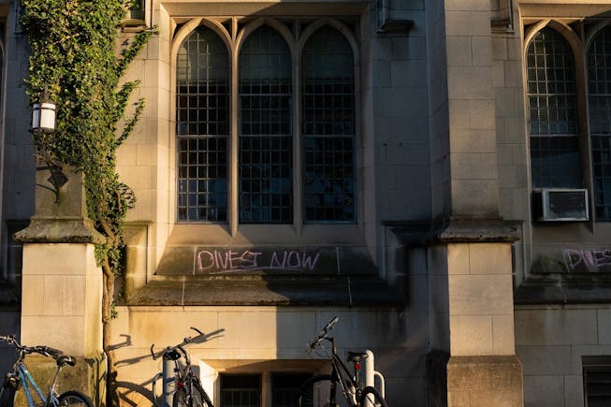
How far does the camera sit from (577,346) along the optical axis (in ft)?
30.4

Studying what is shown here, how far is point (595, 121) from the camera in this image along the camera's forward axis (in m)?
10.1

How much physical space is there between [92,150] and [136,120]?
1079 mm

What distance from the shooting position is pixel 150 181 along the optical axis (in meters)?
9.00

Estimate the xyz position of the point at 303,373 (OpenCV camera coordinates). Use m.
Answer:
(-0.03, 2.32, 9.12)

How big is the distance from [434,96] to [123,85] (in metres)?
4.22

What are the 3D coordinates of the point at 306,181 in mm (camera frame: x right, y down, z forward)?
(7, -329, 9598)

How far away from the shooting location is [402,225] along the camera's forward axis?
358 inches

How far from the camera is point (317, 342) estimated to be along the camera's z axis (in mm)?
7912

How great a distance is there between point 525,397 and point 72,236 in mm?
6259

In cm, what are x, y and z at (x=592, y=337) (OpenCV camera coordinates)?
(389, 181, 930)

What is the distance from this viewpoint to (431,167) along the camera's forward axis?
913 cm

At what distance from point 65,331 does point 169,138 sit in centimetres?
311

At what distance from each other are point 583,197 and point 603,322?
5.62ft

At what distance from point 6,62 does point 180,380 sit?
5325 mm

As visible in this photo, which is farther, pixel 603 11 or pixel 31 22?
pixel 603 11

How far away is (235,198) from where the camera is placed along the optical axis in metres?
9.37

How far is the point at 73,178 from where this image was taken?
25.7ft

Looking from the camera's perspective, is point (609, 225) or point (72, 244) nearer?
point (72, 244)

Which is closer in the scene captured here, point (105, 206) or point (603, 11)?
point (105, 206)

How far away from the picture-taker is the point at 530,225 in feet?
31.5
